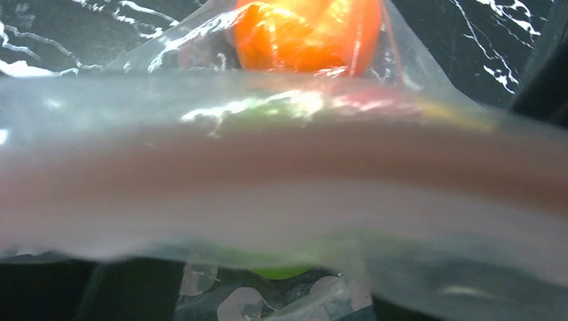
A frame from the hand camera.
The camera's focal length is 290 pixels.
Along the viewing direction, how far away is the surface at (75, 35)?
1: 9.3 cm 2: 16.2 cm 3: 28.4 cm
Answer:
2
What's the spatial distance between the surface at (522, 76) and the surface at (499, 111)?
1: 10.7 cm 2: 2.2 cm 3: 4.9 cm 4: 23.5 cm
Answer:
3
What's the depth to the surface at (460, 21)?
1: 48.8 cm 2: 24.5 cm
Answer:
2
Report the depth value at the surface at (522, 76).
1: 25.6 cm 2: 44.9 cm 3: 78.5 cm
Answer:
1
